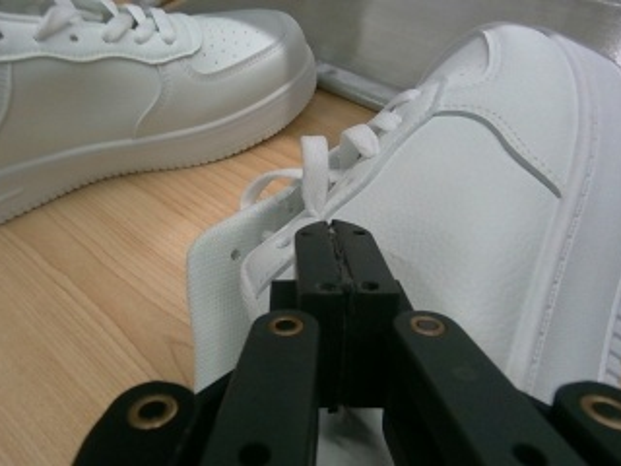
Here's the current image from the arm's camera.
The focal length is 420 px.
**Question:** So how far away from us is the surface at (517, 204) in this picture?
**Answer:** Estimated at 9.8 cm.

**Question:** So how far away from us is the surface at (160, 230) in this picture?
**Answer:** Estimated at 23.9 cm.

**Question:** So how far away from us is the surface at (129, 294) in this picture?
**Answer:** Estimated at 21.4 cm.

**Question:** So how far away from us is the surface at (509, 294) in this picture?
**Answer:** Estimated at 9.0 cm.

